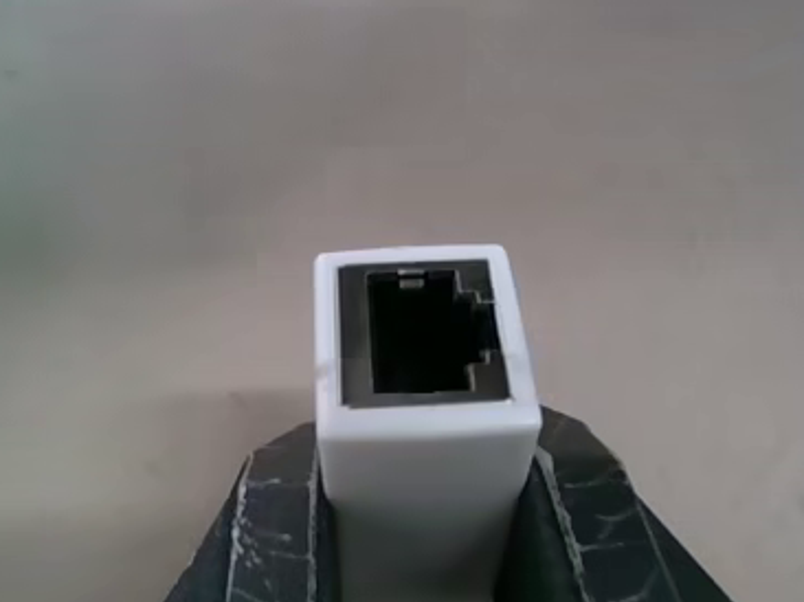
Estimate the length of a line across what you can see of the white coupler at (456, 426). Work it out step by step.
True size ≈ 1.8 cm
Endpoints: (319, 435), (538, 421)
Size in the image = √((538 - 319)² + (435 - 421)²) = 219 px
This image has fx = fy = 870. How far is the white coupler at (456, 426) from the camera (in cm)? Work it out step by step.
Distance from the camera = focal length × true size / size in the image = 870 × 1.8 / 219 = 7.2 cm
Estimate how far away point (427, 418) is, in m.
0.072
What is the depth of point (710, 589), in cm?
6.5
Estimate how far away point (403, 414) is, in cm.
7.3
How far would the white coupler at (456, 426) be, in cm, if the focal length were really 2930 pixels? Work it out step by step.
Distance from the camera = focal length × true size / size in the image = 2930 × 1.8 / 219 = 24.1 cm
